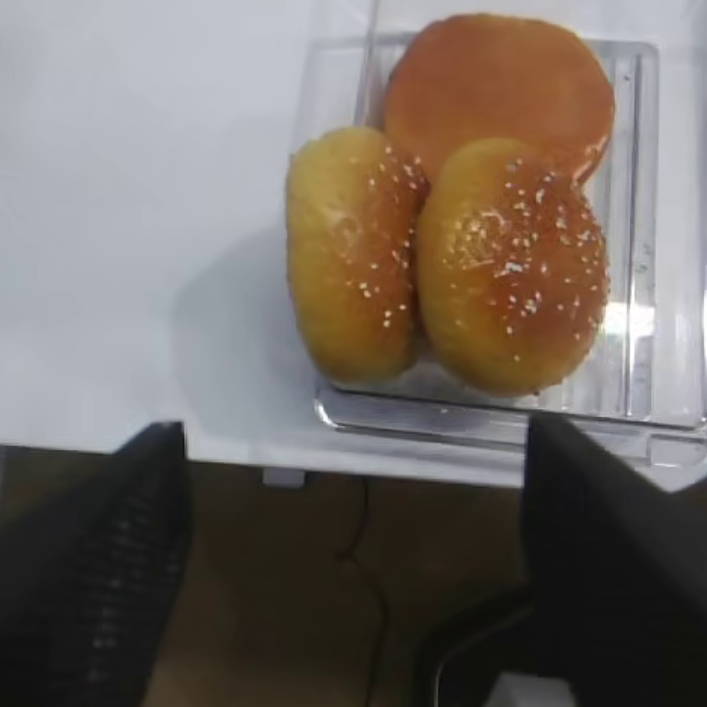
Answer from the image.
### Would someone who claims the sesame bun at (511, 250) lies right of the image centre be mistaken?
no

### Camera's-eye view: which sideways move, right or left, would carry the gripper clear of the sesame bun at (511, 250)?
left

